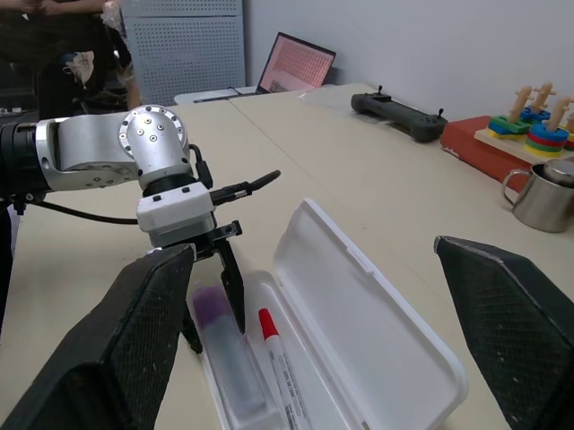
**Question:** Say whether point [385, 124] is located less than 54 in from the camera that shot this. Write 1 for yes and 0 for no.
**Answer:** 1

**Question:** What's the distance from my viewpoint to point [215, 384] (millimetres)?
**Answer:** Approximately 277 mm.

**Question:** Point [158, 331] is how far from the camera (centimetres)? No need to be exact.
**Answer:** Estimated at 7 cm.

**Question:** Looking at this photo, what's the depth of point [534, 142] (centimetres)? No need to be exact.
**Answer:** 51 cm, roughly.

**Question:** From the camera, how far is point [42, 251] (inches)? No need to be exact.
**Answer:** I'd say 16 in.

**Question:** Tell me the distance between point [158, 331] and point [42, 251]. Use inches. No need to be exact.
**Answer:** Estimated: 16 in.

